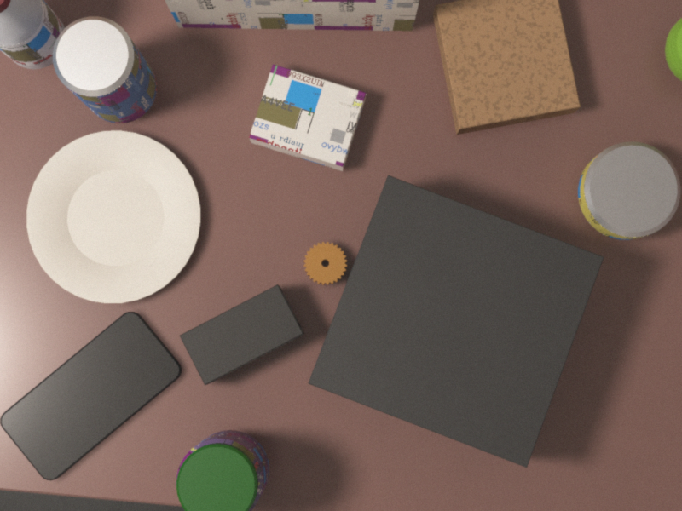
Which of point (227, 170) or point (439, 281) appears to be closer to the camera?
point (439, 281)

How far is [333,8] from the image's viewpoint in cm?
96.7

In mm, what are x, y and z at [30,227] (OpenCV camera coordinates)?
(-277, -25, 1008)

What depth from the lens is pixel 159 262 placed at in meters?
1.01

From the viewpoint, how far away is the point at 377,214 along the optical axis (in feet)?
3.08

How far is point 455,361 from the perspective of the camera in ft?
3.05

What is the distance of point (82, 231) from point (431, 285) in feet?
1.06

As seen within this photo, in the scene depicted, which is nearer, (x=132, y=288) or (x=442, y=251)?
(x=442, y=251)

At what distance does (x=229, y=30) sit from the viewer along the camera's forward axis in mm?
1036

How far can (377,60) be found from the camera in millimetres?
1034

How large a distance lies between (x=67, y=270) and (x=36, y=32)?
0.21 m

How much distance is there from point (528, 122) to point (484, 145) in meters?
0.05

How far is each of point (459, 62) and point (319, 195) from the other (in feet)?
0.57

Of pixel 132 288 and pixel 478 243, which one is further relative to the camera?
pixel 132 288

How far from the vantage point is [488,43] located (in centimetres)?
100.5

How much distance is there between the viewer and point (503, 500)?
100.4cm

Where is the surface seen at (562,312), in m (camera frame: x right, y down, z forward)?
(0.183, 0.047, 0.933)
